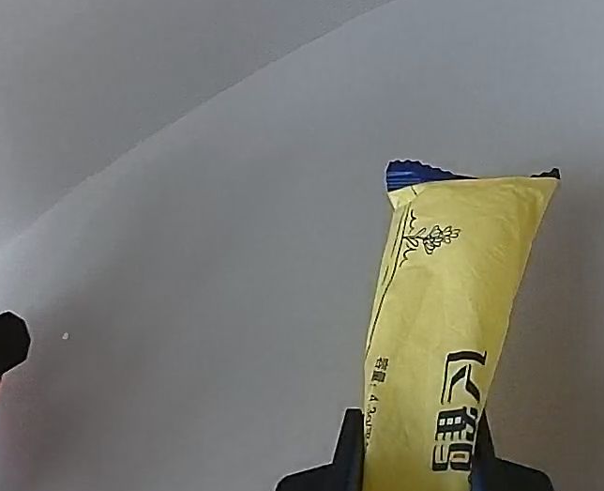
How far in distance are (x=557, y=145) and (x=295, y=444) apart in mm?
152

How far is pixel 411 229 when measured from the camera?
128 millimetres

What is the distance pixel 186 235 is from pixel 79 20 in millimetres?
127

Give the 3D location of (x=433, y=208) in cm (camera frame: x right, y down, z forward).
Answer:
(3.0, -0.8, 12.9)

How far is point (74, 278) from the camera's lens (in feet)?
0.822

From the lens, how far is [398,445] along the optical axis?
4.03 inches

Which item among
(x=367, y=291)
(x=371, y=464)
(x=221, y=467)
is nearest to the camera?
(x=371, y=464)

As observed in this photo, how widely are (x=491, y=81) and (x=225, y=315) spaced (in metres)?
0.163

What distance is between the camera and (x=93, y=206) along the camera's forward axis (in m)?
0.286

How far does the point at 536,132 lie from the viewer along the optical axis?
220 millimetres

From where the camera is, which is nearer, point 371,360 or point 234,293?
point 371,360

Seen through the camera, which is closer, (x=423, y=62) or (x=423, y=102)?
(x=423, y=102)

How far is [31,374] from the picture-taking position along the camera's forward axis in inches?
8.59

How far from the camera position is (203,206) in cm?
25.4

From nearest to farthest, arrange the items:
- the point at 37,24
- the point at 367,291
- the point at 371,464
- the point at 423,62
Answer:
the point at 371,464 → the point at 367,291 → the point at 37,24 → the point at 423,62

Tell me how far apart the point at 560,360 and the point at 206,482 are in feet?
0.363

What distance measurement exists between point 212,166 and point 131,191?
4.5 centimetres

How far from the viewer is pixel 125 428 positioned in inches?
7.27

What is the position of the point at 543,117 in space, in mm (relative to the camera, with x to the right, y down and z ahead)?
(101, -56, 226)

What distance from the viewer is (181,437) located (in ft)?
0.575

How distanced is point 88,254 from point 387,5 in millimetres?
236

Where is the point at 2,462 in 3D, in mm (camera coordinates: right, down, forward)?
(-121, 80, 192)

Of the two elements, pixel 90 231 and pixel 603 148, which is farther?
pixel 90 231
